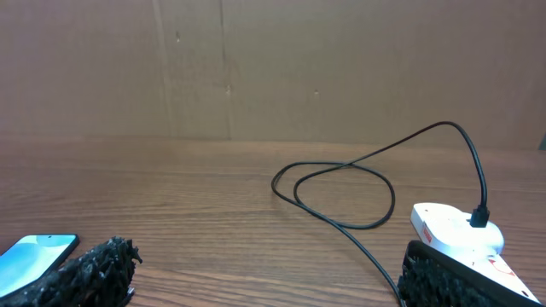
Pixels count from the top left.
Q: Compute the lateral displacement of the phone seen at x=38, y=252 from the center of the fingertips.
a) left 0.280 m
b) right 0.280 m
A: a
Q: Horizontal alignment with the black plug requires moving which way, left or right?
a) left
b) right
A: b
Q: How far must I push the gripper forward so the fingertips line up with the phone seen at x=38, y=252?
a) 0.367 m
b) 0.176 m
A: b
Q: What advance is still needed to bring the fingertips level with the black plug?
a) 0.317 m
b) 0.640 m
c) 0.077 m
d) 0.157 m
A: d
